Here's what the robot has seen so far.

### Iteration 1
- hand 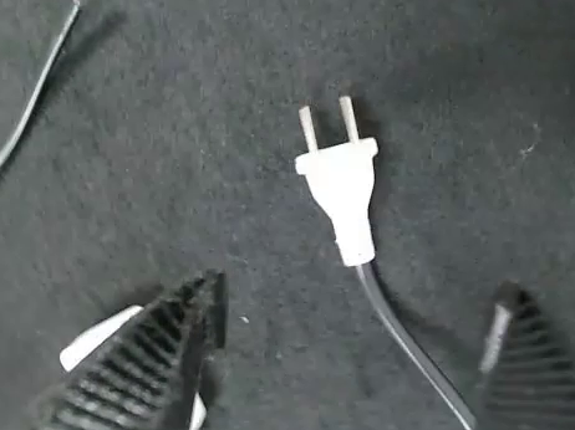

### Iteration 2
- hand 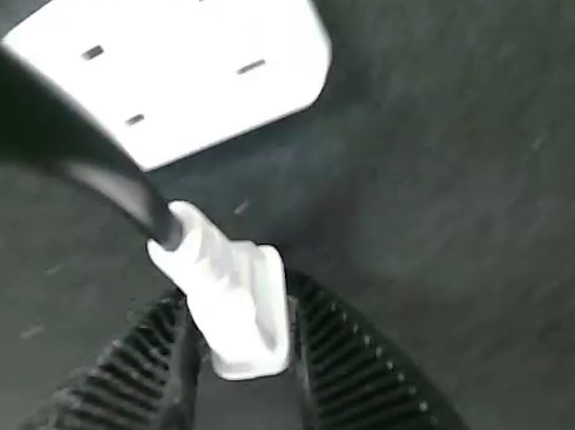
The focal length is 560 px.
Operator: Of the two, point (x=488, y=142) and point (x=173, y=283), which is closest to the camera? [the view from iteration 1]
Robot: point (x=488, y=142)
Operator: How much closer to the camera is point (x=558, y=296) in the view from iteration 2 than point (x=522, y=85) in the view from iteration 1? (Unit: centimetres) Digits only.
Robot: 3.3

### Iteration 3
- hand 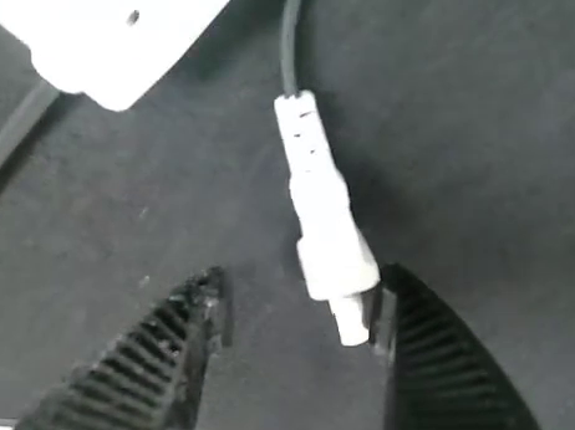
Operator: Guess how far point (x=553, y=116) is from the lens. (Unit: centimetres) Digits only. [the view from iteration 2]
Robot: 10.9
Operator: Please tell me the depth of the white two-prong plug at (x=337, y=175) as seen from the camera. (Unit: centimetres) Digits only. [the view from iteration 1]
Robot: 17.2
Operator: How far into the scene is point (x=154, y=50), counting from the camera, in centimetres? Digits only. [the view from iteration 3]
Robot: 9.1
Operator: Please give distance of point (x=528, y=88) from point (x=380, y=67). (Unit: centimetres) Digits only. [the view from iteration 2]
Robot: 2.8
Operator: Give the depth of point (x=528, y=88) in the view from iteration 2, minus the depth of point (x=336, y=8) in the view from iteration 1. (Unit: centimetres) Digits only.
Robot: -6.0
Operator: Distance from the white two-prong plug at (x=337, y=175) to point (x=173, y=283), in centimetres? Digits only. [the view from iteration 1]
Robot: 7.3
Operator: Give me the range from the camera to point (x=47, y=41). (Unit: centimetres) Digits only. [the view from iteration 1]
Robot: 19.1
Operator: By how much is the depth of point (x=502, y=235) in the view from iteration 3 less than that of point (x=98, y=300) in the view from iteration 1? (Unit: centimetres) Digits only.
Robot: 8.5
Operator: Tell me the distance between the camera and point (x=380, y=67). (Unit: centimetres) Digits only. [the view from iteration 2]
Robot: 10.5
